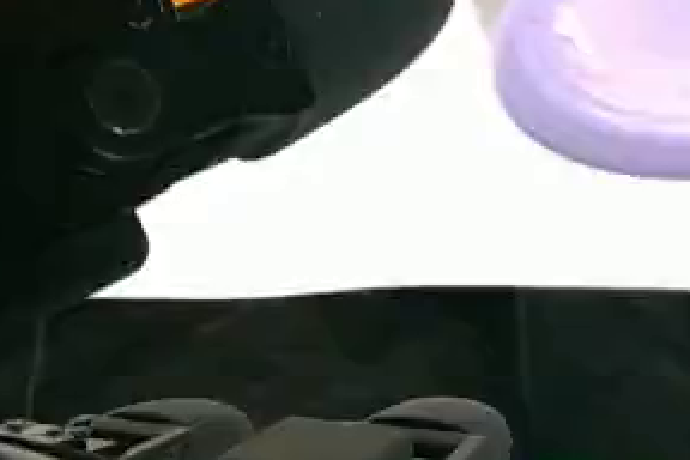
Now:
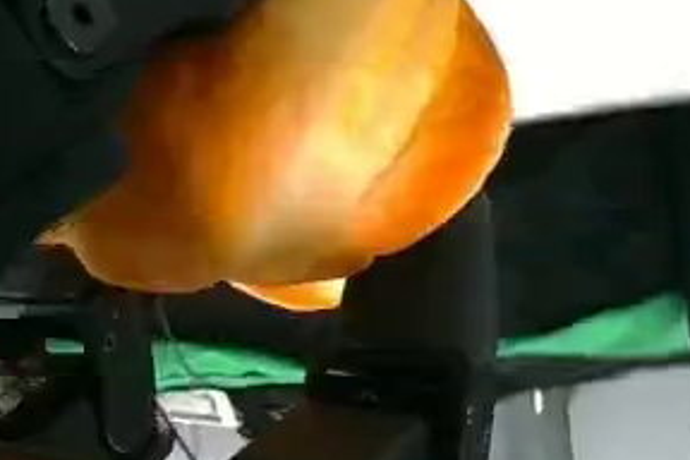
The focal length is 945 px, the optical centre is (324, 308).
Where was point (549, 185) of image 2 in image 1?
[399, 374]
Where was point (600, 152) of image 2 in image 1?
[443, 352]
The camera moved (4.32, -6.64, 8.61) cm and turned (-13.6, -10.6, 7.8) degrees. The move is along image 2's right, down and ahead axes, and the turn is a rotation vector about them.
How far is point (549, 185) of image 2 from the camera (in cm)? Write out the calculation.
In image 1: (399, 374)
Lens distortion: small
Without the rotation = (399, 374) rotated by (13.6, 10.6, -7.8) degrees = (575, 123)
Parallax in y = 123 - 185 = -62 px
Pixels from centre = 123 - 308 = -185 px
Depth = (focal length * move down - pixels from centre * move ahead) / parallax = (945 * (-6.64) - (-185) * 8.61) / (-62) = (-6274.8 - (-1592.85)) / (-62) = -4681.95 / (-62) = 75.5 cm
